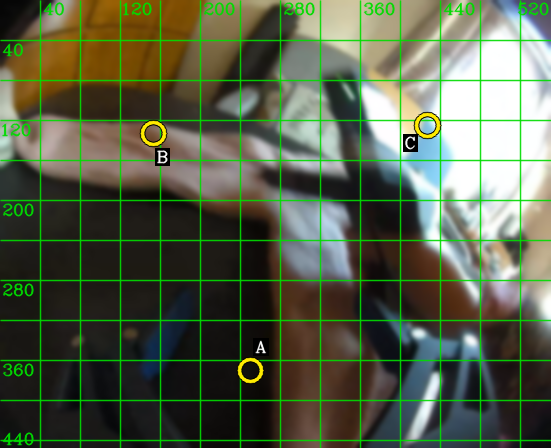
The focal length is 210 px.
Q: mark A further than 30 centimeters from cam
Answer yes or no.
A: No.
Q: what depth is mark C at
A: ~77.6 centimeters.
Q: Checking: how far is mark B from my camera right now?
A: ~21.5 centimeters.
